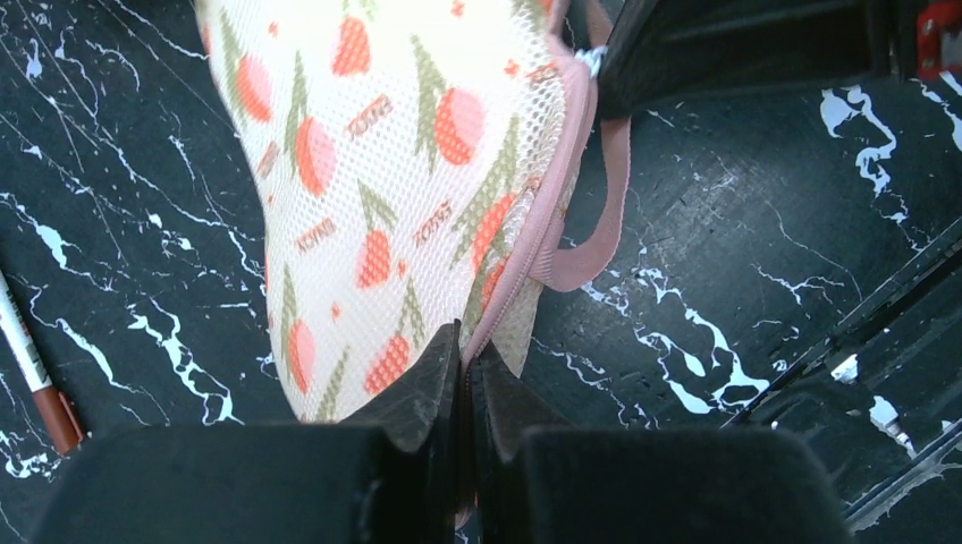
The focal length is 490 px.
Query: left or right for the marker pen
Result: For alignment with the marker pen, the direction of travel is left.
Query: Lateral shift needed to align the end effector with the peach laundry bag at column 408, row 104, in cm?
Result: Centering the tool tip on the peach laundry bag calls for a sideways translation of 2.2 centimeters to the left.
